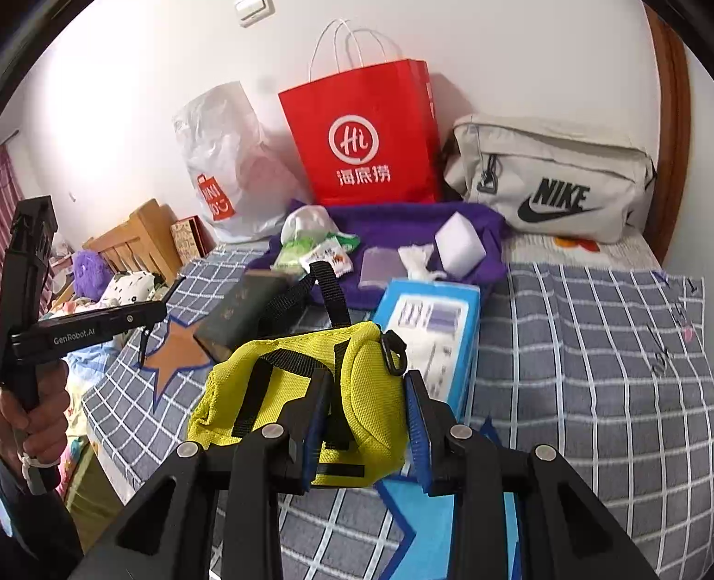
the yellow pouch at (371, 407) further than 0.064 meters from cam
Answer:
yes
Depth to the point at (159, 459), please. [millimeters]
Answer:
Its depth is about 231 millimeters.
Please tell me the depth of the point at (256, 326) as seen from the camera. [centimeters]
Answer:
29.3 centimeters or so.
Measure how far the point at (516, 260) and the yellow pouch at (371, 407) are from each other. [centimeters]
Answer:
33.2 centimeters
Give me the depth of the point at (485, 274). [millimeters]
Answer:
301 millimeters, roughly.
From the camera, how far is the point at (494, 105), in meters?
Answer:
It's roughly 0.385 meters from the lens.
